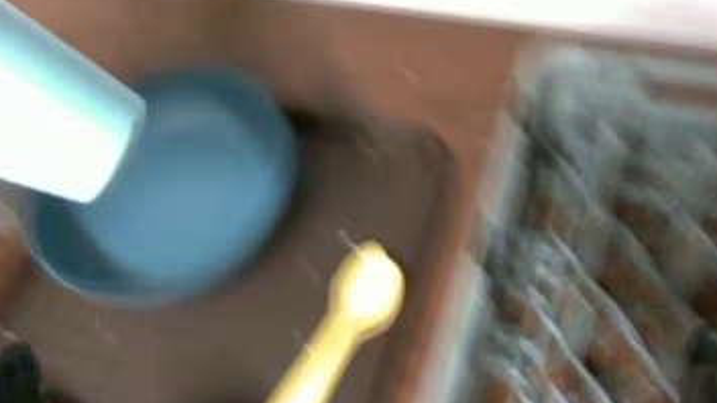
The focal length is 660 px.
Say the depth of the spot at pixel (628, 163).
468 millimetres
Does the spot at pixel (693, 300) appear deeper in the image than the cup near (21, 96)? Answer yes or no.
yes
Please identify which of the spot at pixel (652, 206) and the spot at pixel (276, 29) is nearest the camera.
the spot at pixel (652, 206)
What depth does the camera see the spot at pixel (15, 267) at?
514 millimetres
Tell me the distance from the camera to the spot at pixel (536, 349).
413 millimetres
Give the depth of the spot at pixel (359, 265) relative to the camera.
468 millimetres
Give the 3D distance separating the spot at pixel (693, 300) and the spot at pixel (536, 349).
104 millimetres
